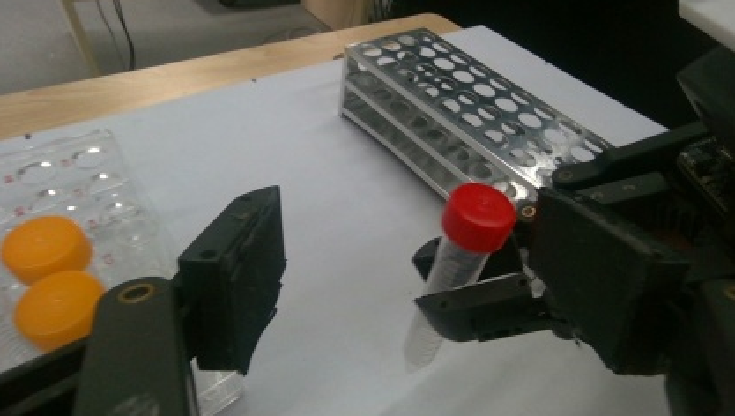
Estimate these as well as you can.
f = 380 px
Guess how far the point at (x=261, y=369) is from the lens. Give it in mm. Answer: 216 millimetres
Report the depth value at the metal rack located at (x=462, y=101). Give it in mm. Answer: 307 millimetres
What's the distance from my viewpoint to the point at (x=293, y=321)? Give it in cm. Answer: 23.8 centimetres
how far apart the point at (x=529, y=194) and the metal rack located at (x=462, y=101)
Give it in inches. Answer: 3.6 inches
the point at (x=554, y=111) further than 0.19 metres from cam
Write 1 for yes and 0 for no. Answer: 1
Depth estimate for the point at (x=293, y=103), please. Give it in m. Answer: 0.392 metres
